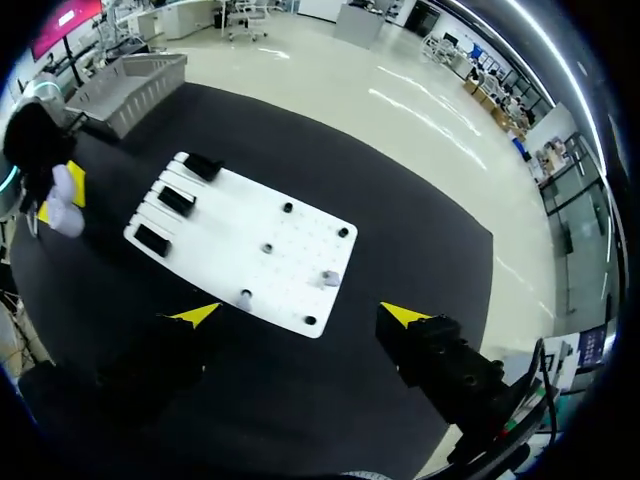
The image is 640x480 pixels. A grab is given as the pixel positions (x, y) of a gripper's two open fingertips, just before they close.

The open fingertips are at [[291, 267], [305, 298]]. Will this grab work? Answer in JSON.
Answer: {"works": false, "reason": "misses"}

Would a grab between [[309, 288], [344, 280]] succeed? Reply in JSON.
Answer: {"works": true}

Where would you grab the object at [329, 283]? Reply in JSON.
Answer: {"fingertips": [[321, 265], [333, 295]]}

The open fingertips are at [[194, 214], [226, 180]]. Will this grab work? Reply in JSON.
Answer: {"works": false, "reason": "finger_hits_object"}

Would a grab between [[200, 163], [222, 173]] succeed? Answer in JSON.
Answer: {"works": false, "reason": "too_narrow"}

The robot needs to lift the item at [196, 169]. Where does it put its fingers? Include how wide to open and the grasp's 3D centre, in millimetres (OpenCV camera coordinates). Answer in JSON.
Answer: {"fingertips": [[182, 166], [228, 188]], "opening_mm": 88, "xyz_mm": [-146, -80, 264]}

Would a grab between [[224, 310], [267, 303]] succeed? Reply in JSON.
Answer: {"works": true}

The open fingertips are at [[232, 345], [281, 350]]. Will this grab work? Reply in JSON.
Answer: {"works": false, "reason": "misses"}

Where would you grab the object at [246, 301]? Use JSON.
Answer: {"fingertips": [[230, 303], [260, 303]]}

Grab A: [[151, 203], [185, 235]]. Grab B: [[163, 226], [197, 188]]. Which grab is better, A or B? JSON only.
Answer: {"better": "B", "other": "slips"}

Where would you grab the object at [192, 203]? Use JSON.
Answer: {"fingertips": [[170, 219], [187, 192]]}

